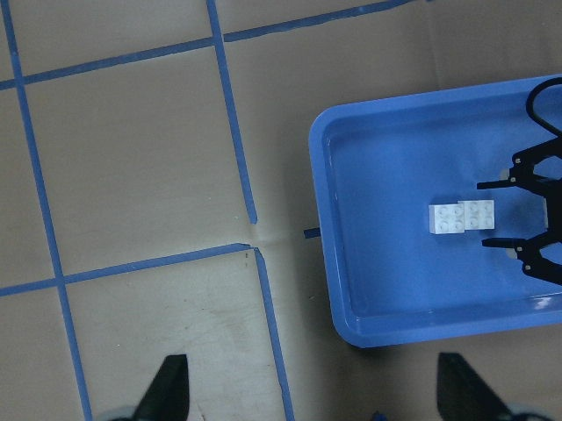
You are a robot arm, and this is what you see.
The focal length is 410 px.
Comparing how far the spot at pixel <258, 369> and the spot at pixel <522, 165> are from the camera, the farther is the spot at pixel <258, 369>.
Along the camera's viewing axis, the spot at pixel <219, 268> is 47.9 centimeters out.
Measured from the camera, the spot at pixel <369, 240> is 47.2 centimeters away.
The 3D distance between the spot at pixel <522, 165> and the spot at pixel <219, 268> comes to 33.9 centimeters.
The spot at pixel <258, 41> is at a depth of 46.8 centimeters.
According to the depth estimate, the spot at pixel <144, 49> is 47.2 centimeters from the camera.
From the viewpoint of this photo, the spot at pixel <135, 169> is 47.8 centimeters away.
